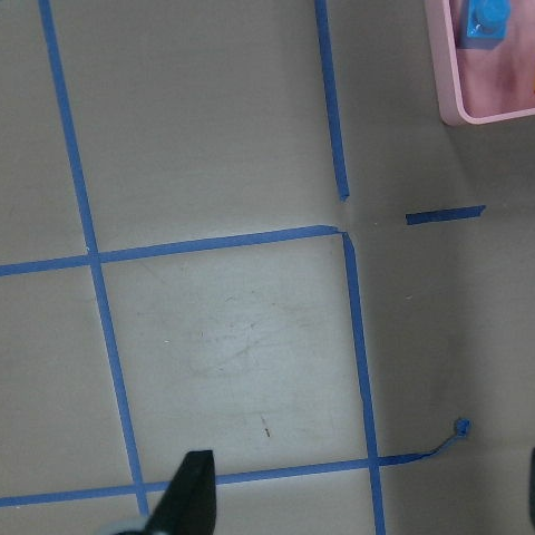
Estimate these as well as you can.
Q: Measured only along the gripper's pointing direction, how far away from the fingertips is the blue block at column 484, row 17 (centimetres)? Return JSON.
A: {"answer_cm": 26.5}
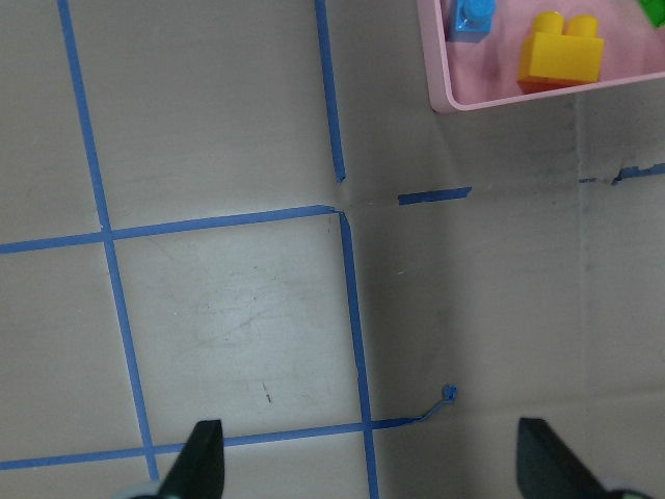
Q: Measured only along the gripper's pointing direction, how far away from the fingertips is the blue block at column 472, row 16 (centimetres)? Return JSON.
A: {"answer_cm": 27.2}
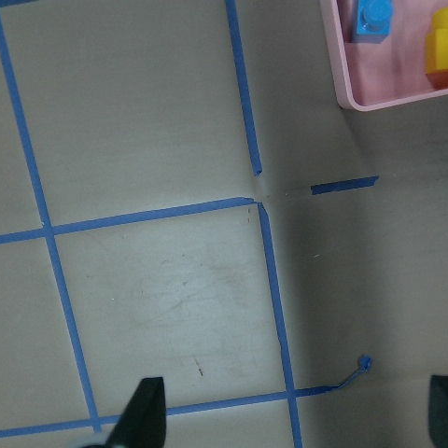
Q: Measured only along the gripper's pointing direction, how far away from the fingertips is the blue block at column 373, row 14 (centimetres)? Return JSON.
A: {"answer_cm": 25.4}
